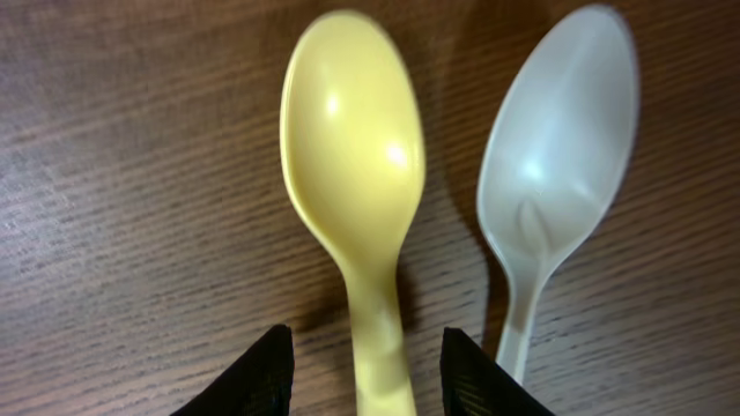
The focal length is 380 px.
[request] Looking at the front of a transparency of this image, is the white spoon at pixel column 559, row 149 on the right or left of the yellow plastic spoon at pixel column 350, row 126? Return JSON.
[reply] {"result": "right"}
[request] Is the white spoon at pixel column 559, row 149 inside a full-height crop that spans from the image's right edge to the gripper? Return JSON.
[reply] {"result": "yes"}
